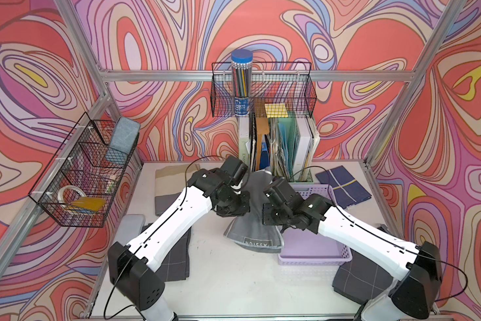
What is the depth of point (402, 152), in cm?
102.8
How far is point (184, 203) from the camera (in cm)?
50.3
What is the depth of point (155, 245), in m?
0.450
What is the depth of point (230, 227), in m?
0.763
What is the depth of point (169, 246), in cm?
47.5
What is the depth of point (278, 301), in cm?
81.9
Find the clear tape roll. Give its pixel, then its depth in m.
(83, 193), 0.748 m
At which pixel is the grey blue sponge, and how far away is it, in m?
(126, 131), 0.825 m
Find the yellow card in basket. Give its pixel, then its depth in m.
(84, 202), 0.684 m
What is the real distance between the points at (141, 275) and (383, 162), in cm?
116.1
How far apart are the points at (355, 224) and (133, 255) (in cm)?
43.7
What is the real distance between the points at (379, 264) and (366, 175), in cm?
83.2
